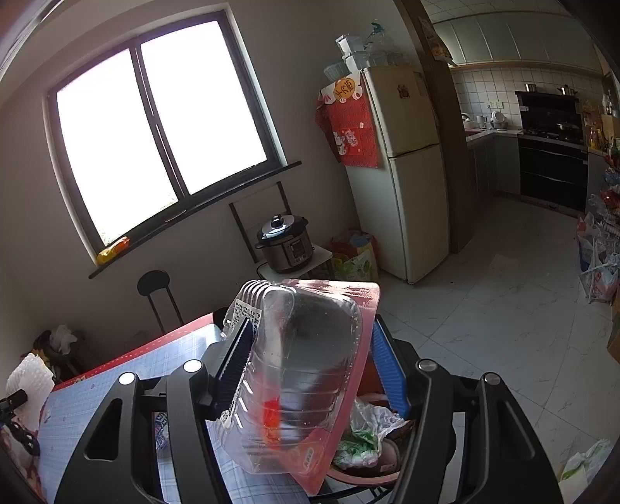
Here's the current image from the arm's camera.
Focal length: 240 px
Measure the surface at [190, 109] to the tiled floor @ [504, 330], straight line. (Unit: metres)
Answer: 2.32 meters
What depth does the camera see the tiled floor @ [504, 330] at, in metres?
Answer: 0.94 meters
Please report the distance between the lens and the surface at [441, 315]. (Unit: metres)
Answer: 1.23 meters
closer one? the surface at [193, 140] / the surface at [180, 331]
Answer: the surface at [180, 331]
